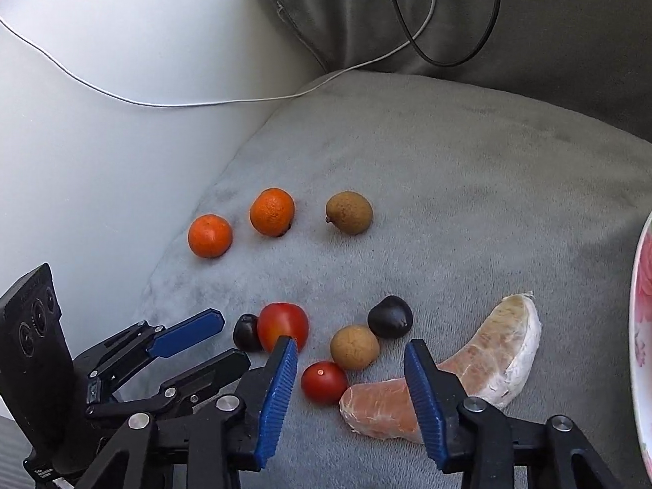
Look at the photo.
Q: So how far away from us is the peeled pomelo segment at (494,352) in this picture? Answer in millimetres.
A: Roughly 119 mm.
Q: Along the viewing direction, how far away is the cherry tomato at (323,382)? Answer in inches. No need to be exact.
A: Roughly 6 in.
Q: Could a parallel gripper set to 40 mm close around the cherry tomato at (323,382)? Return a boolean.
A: True
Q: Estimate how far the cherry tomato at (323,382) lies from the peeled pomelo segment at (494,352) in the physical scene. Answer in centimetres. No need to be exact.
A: Roughly 9 cm.
